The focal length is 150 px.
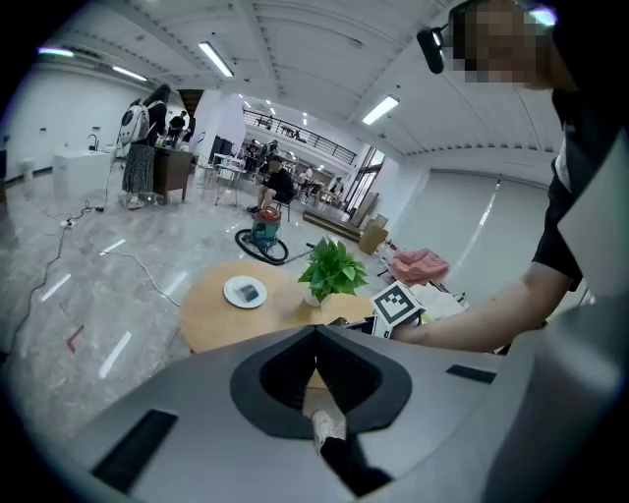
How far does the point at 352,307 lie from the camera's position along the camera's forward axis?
0.684 meters

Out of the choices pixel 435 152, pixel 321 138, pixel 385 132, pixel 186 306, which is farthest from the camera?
pixel 321 138

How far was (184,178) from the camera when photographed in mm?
1629

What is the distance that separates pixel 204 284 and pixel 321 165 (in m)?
6.690

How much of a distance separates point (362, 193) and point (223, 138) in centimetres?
535.5

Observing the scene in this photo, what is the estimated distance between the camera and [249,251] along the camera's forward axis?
1.474 metres

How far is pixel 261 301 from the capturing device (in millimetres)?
489

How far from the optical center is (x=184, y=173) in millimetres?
1582

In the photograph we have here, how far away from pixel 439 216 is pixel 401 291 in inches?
123.88

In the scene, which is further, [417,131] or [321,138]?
[321,138]

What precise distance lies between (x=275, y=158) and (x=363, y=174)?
469.4 cm

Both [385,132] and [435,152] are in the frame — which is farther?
[385,132]

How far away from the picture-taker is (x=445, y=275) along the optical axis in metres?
1.873

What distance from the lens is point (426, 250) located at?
2.249m

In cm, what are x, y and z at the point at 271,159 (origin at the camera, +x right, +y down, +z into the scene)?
(-63.8, -149.3, 210.0)

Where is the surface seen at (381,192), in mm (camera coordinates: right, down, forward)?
(2164, -1897, 4170)

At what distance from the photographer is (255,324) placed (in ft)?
1.348
